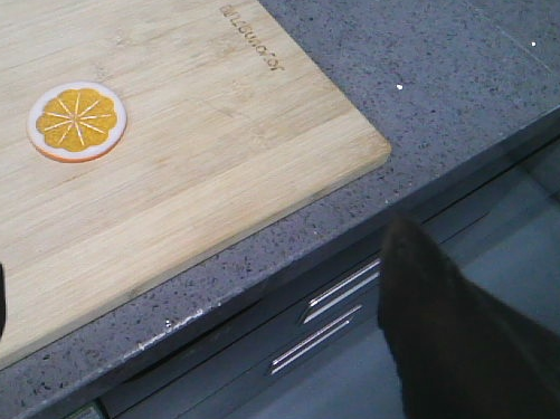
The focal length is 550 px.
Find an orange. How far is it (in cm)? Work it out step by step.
Position in the image: (77, 120)
Opposite edges: (28, 121), (125, 121)
Size in the image = 125 - 28 = 97 px
Physical size ~ 5.6 cm
Distance = focal length * physical size / size in the image = 550 * 5.6 / 97 = 31.8 cm
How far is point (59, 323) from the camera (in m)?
0.264
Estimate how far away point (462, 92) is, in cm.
37.0
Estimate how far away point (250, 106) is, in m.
0.342
